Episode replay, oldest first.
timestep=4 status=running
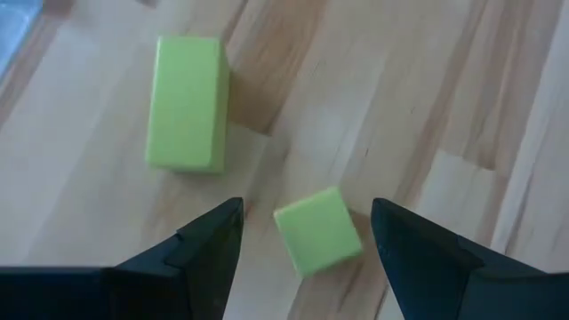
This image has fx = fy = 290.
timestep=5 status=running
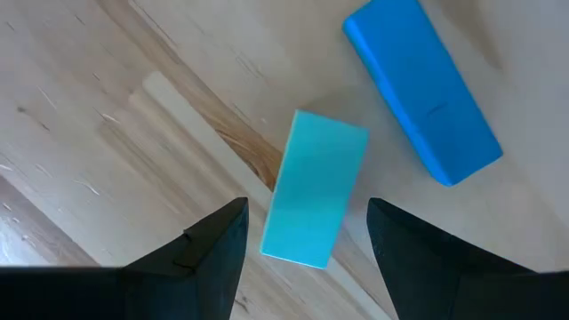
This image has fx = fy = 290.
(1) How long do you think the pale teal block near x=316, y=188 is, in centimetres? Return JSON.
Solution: {"value_cm": 5.8}
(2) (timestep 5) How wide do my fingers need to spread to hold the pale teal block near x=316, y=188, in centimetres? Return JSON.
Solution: {"value_cm": 2.9}
